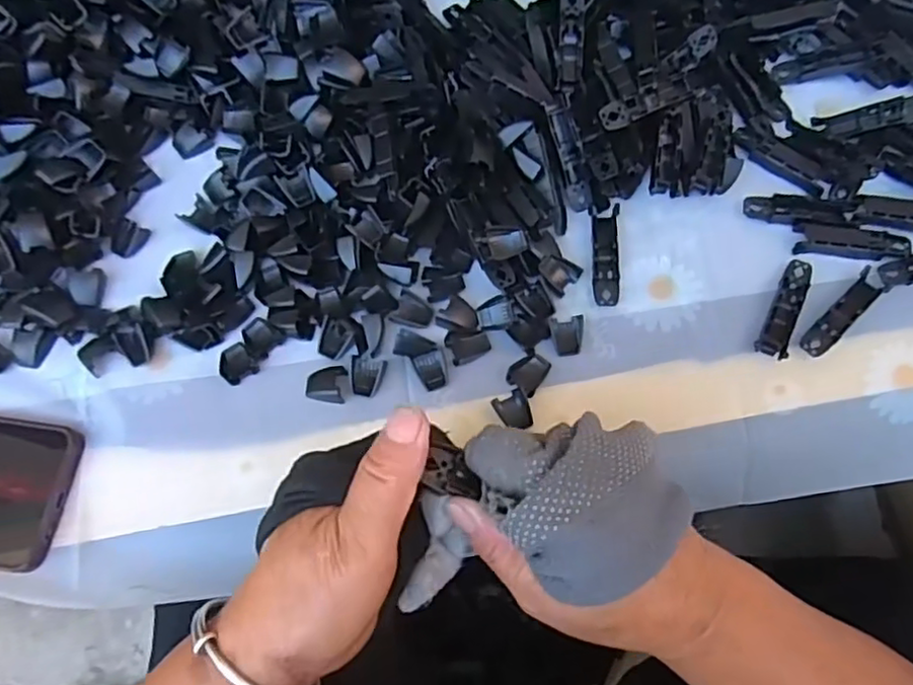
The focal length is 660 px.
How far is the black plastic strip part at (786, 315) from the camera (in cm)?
37.2
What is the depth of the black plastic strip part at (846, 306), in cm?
36.8
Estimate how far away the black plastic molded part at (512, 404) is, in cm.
35.8
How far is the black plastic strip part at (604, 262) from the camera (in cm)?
38.6
